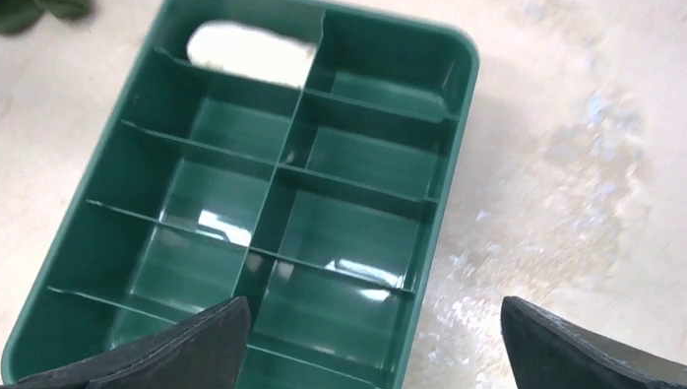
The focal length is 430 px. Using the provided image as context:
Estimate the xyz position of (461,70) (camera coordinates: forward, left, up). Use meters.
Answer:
(0.310, -0.087, 0.092)

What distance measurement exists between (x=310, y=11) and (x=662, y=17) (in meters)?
0.325

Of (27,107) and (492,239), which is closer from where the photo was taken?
(492,239)

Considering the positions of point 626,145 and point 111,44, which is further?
point 111,44

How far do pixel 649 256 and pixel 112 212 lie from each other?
0.412 m

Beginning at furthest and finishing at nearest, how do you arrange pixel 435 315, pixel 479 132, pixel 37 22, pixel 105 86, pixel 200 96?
pixel 37 22
pixel 105 86
pixel 200 96
pixel 479 132
pixel 435 315

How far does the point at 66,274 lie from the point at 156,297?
0.245ft

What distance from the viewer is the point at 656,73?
35.6 centimetres

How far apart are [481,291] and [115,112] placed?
0.297 m

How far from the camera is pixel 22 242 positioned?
385 mm

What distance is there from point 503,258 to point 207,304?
240 mm

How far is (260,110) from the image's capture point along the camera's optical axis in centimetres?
38.6

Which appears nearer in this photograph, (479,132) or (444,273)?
(444,273)

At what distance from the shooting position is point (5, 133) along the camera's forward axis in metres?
0.415

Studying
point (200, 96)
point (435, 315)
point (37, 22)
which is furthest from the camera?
point (37, 22)

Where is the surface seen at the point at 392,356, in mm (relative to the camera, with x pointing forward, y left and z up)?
(309, -36, -119)

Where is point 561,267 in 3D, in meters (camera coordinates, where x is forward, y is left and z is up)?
(0.324, -0.173, -0.058)

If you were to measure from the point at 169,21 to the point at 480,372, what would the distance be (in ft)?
1.159

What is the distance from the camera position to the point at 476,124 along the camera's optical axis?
0.363m

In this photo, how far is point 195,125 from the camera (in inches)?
15.42

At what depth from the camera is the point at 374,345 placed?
1.070 feet

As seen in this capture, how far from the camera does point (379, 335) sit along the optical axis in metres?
0.328

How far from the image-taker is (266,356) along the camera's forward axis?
0.334 metres
